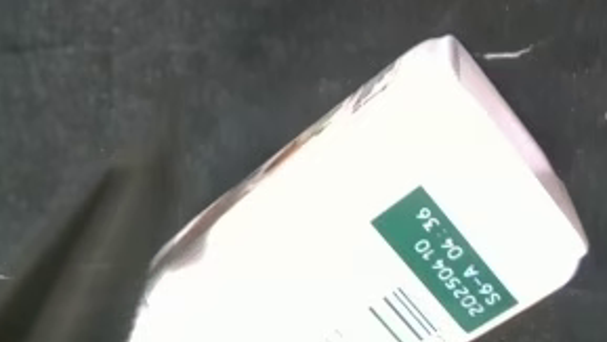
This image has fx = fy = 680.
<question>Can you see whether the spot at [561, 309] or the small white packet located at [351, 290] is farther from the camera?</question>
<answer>the spot at [561, 309]</answer>
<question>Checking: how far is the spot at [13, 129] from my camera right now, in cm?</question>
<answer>16.1cm</answer>
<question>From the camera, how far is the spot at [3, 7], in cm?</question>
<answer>15.1cm</answer>
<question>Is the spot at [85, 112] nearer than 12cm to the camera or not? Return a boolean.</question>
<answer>false</answer>
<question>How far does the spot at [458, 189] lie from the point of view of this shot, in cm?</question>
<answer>9.9cm</answer>
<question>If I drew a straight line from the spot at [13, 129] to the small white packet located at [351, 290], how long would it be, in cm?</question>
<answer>9.5cm</answer>
